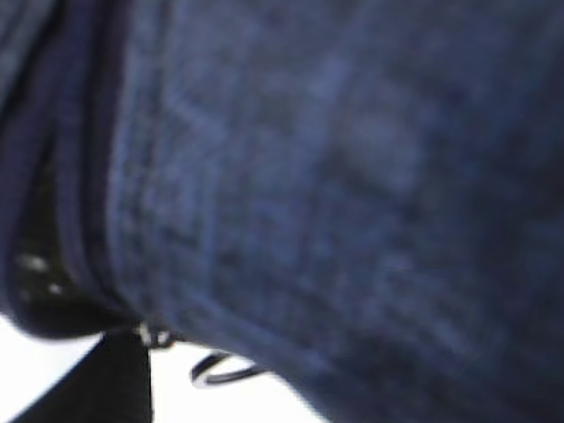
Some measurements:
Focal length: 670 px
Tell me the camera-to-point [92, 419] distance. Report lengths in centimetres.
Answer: about 8.4cm
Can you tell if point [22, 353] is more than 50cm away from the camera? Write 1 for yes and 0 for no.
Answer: 0
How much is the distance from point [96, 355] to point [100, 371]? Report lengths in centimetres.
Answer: about 0.5cm
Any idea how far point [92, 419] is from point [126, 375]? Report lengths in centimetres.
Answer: about 1.5cm
